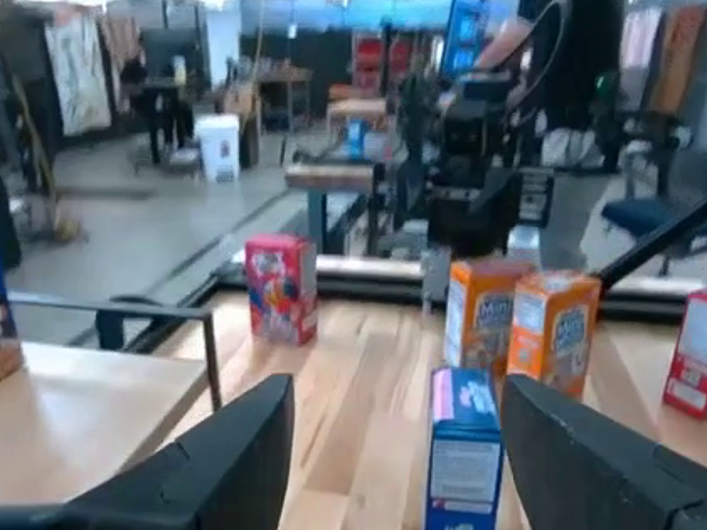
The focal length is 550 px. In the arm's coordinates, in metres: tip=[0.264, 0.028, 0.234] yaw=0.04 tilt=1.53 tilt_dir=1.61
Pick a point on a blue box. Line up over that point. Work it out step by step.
Blue box: pixel (462, 478)
Spot straight below the gripper: below the picture
Error right in the picture ~ 0.048 m
Error up in the picture ~ 0.161 m
Picture right, in the arm's axes = (cos(yaw), sin(yaw)) = (cos(0.04), sin(0.04)) = (0.999, 0.040)
Picture up, in the arm's axes = (-sin(yaw), cos(yaw)) = (-0.040, 0.999)
Move = error right * picture right + error up * picture up = 0.048 * (0.999, 0.040) + 0.161 * (-0.040, 0.999) = (0.042, 0.163) m
Goal = tip + move = (0.264, 0.028) + (0.042, 0.163) = (0.306, 0.191) m
Length of the move = sqrt(0.042**2 + 0.163**2) = 0.168 m
Lined up before moving (within 0.02 m)? 0.168 >= 0.02, so no
